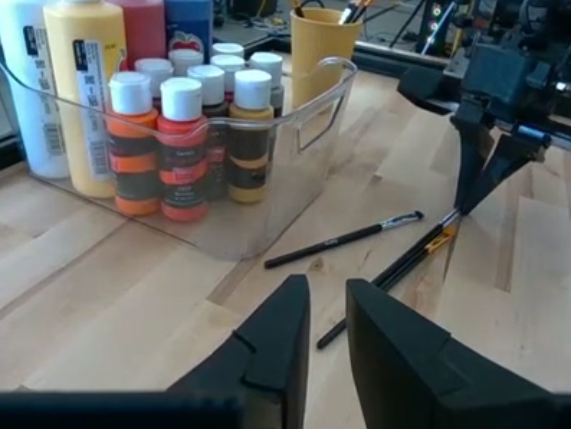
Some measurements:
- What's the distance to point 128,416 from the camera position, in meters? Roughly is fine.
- 0.04 m
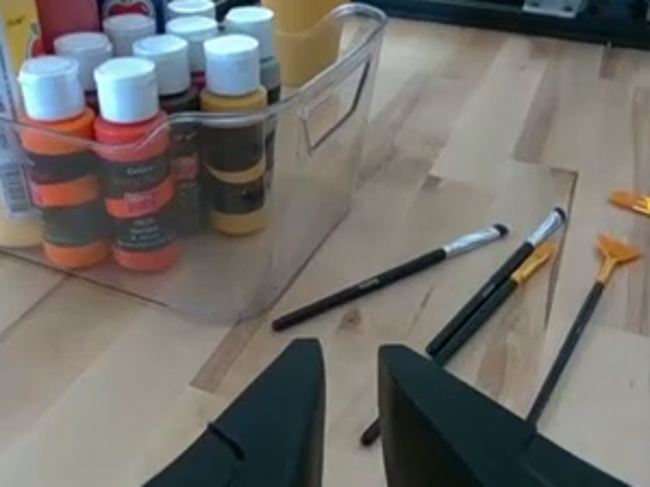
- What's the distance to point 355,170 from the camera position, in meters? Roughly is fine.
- 0.41 m
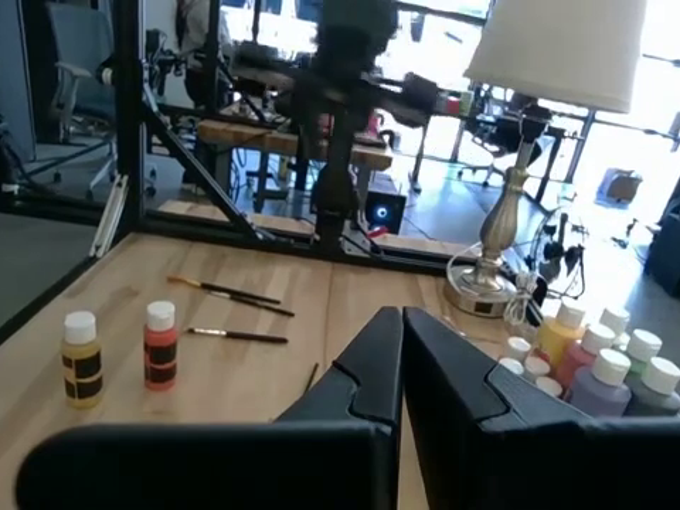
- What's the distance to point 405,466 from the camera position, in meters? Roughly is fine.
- 0.47 m
